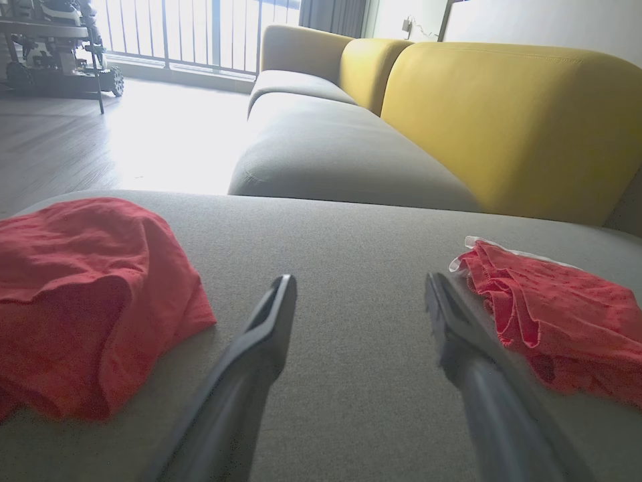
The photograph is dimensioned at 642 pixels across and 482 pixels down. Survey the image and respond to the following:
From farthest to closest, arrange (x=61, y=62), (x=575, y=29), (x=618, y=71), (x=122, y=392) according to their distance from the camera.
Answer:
1. (x=61, y=62)
2. (x=575, y=29)
3. (x=618, y=71)
4. (x=122, y=392)

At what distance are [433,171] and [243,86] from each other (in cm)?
330.4

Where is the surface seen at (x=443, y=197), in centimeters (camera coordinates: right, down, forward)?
(28.0, -10.0, 72.2)

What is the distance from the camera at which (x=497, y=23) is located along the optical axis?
4.172ft

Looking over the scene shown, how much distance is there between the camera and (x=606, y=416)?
215 millimetres

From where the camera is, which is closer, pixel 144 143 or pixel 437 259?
pixel 437 259

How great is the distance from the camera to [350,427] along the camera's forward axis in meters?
0.199

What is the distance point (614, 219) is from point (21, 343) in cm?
105.5

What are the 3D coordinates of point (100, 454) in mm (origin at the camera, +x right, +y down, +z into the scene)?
(-118, 114, 177)

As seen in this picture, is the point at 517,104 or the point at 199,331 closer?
the point at 199,331

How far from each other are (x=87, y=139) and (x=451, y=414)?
2.049m

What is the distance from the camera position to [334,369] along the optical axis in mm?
230

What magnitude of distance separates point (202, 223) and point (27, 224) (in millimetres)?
158

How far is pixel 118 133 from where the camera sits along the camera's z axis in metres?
1.878

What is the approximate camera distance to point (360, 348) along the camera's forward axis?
0.247m

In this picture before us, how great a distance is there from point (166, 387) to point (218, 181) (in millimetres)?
1404

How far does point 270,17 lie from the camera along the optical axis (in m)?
3.421

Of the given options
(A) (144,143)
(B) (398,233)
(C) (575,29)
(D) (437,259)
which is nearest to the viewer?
(D) (437,259)

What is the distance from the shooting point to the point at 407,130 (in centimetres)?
127.9

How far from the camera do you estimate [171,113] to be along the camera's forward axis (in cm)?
239.7

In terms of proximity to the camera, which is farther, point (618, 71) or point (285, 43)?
point (285, 43)

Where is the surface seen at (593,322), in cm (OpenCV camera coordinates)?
(21.4, 6.4, 22.8)

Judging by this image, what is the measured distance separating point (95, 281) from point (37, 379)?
2.17 inches
